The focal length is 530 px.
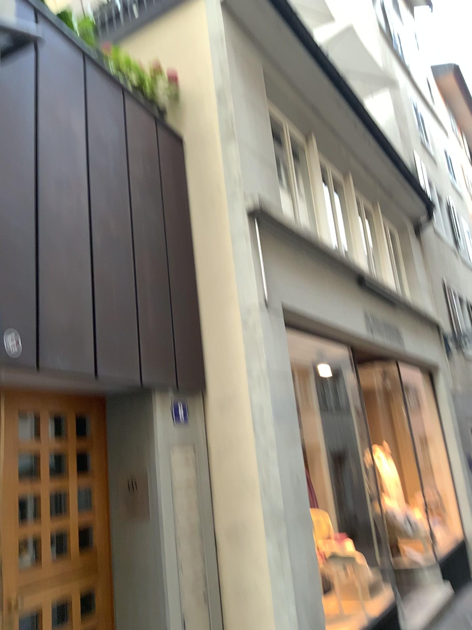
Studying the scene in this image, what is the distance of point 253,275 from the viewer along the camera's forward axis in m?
4.20

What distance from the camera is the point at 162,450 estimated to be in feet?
11.6

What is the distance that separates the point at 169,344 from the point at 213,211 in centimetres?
128

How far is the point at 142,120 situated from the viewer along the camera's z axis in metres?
4.12

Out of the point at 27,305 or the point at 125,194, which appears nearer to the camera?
the point at 27,305

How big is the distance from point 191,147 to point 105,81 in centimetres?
106

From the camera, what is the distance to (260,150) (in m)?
4.81

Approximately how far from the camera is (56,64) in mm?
3277

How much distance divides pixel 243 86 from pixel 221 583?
4224mm

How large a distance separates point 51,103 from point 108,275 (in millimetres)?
1075

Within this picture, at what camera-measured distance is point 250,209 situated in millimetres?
4387

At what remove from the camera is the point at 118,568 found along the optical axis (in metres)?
3.37

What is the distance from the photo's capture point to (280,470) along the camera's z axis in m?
3.79

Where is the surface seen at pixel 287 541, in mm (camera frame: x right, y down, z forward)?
(347, 1559, 3605)

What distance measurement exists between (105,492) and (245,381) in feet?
4.08

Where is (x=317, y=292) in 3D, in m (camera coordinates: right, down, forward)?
(0.75, -0.19, 4.91)

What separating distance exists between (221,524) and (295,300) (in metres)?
1.91

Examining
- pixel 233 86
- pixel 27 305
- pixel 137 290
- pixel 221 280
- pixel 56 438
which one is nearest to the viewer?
pixel 27 305

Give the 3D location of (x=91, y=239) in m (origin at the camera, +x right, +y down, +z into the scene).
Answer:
(-0.89, -0.45, 3.21)

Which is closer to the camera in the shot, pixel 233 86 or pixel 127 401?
pixel 127 401

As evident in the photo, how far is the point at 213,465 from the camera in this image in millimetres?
4012

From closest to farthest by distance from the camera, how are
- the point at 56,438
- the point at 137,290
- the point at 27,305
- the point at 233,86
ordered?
the point at 27,305 → the point at 56,438 → the point at 137,290 → the point at 233,86

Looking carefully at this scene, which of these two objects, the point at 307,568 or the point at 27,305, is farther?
the point at 307,568
